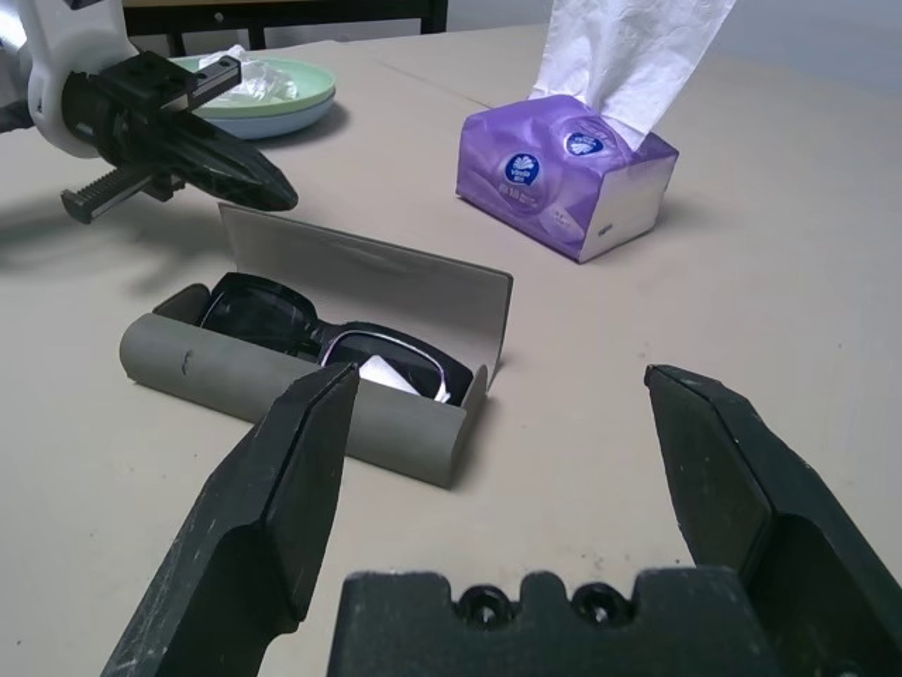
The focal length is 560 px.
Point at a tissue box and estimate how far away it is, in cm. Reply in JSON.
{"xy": [543, 165], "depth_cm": 35.8}
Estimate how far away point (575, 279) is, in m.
0.351
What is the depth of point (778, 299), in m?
0.353
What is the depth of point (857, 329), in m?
0.334
